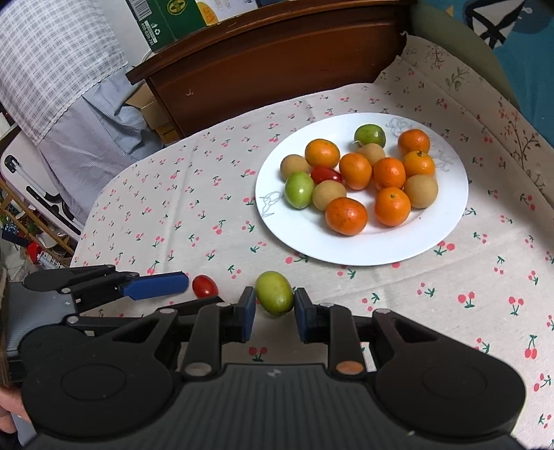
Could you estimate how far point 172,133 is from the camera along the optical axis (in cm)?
60.6

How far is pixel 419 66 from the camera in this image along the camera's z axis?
0.251m

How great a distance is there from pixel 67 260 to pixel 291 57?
1082 millimetres

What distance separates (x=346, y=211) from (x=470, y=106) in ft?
0.632

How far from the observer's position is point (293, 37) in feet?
1.002

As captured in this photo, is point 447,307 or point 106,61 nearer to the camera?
point 447,307

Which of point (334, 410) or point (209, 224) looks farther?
point (209, 224)

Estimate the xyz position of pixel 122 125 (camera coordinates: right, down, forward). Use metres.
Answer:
(-0.384, -0.272, 0.531)

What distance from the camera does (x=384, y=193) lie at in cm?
18.0

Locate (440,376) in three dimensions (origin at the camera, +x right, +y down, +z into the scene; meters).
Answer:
(0.041, 0.035, 0.046)

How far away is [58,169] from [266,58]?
632mm

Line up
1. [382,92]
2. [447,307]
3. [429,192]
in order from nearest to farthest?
[447,307]
[429,192]
[382,92]

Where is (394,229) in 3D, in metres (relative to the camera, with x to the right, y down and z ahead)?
(0.092, -0.002, 0.182)

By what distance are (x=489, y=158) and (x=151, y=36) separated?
0.493 m

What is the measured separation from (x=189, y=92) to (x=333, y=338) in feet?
1.493

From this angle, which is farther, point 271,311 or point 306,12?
point 306,12

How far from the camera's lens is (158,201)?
1.068 ft

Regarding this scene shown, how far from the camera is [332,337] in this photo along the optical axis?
0.074 m

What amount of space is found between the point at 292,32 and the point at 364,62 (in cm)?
12.2

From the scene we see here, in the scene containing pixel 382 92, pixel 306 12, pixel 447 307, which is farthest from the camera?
pixel 382 92

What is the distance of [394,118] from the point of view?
255mm

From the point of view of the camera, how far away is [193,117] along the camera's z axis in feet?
1.429

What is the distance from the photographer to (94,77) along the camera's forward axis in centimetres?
44.2
